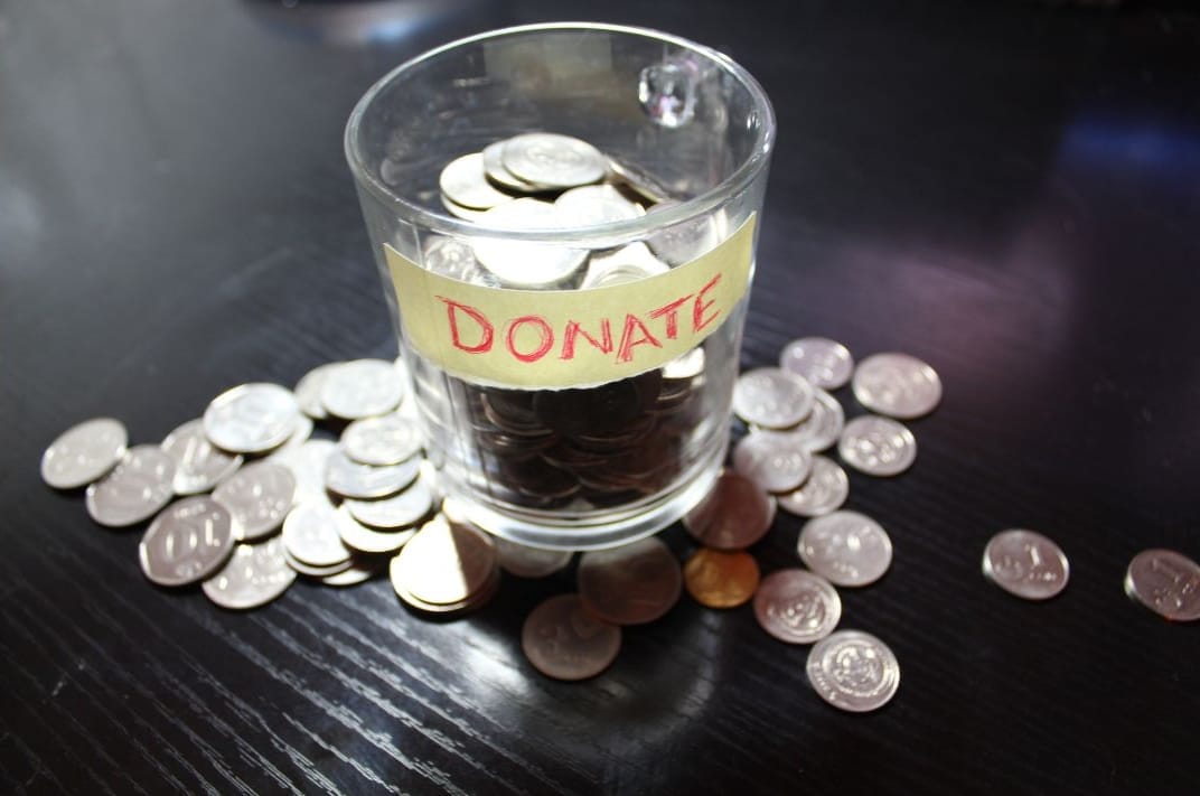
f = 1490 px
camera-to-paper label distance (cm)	29.9
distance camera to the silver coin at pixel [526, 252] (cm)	30.5
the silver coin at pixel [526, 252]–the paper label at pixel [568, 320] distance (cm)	1.8
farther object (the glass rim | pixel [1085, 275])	pixel [1085, 275]
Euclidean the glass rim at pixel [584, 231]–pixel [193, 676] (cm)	13.7
